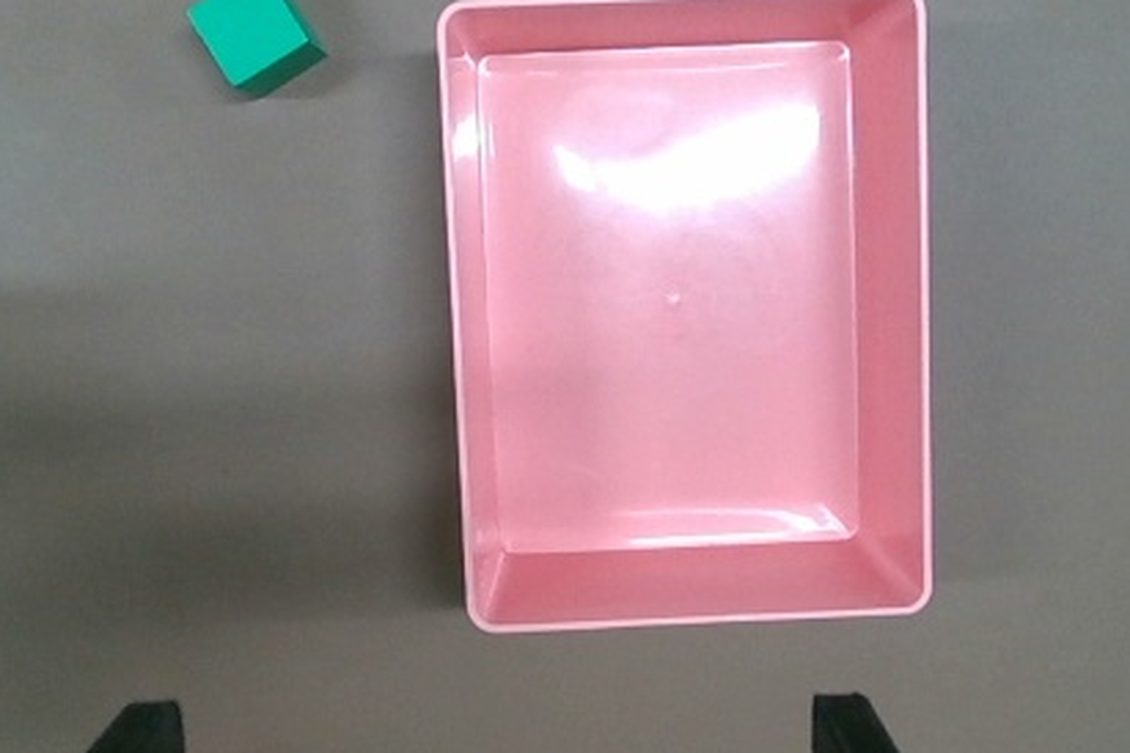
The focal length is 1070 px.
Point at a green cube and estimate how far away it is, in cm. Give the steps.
Location: (262, 45)
Edges: (214, 61), (296, 6)
Size in pixels = √((296 - 214)² + (61 - 6)²) = 99 px
Real size ≈ 5.3 cm
Distance = focal length × real size / size in pixels = 1070 × 5.3 / 99 = 57.3 cm
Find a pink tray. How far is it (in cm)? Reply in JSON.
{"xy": [688, 171], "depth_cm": 62.5}
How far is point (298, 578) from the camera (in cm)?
65.1
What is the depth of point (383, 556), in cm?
64.9
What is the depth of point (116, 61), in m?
0.618
